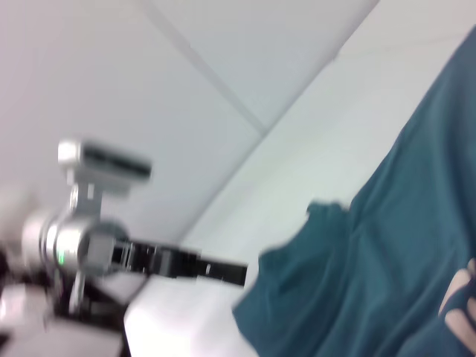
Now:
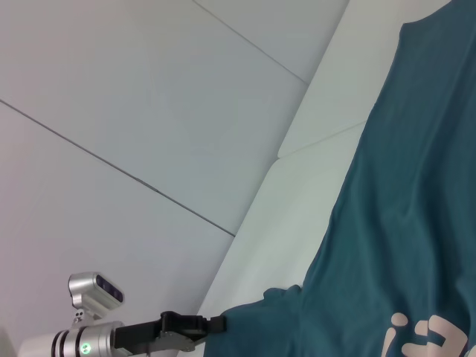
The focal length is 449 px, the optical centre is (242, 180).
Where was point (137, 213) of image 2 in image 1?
[170, 87]
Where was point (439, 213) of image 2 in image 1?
out of view
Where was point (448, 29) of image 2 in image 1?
out of view
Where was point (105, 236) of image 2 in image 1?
[132, 103]
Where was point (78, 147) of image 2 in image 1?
out of view
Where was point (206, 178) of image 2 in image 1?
[249, 67]
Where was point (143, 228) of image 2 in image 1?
[172, 105]
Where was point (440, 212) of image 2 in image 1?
out of view
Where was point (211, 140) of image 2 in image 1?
[265, 25]
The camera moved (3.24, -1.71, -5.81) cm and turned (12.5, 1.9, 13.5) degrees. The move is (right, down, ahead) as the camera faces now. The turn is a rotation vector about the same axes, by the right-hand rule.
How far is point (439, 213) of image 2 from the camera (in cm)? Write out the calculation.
Match in image 1: out of view, so can't triangulate
Depth by eye ≈ 40.9 cm
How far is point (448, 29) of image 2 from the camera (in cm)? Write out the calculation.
Match in image 1: out of view, so can't triangulate
Depth by eye ≈ 56.7 cm
